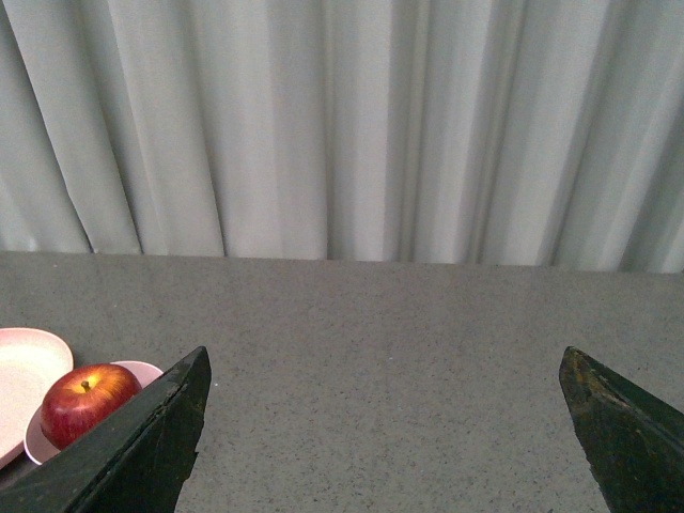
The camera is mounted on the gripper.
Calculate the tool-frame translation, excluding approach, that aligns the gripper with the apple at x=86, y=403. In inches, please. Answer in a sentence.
The gripper should go 8.6 inches to the left and 8.0 inches down.

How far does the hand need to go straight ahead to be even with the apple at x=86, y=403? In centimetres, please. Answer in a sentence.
In the pointing direction, the distance still to close between the jaws and the apple at x=86, y=403 is 16.4 centimetres.

